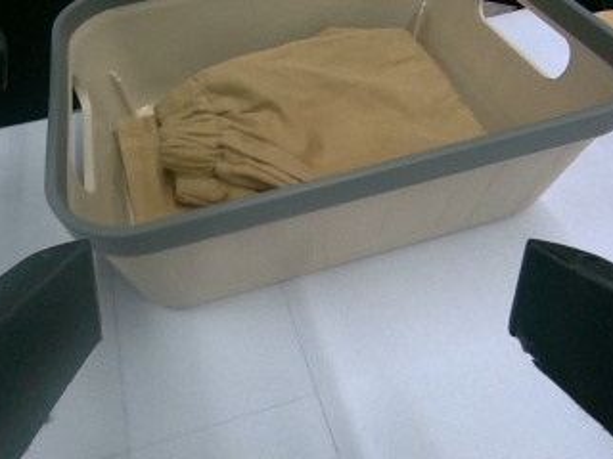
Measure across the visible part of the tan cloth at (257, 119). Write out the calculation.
True size ~ 22.4 cm
Endpoints: (124, 154), (441, 73)
Size in pixels = sqrt((441 - 124)**2 + (154 - 73)**2) = 327 px
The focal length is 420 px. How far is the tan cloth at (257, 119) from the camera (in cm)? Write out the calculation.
Depth = focal length * true size / size in pixels = 420 * 22.4 / 327 = 28.8 cm
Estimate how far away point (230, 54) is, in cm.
30.0
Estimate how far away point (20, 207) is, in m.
0.27
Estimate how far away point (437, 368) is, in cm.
20.0
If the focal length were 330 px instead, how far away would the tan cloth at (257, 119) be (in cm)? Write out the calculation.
Depth = focal length * true size / size in pixels = 330 * 22.4 / 327 = 22.6 cm
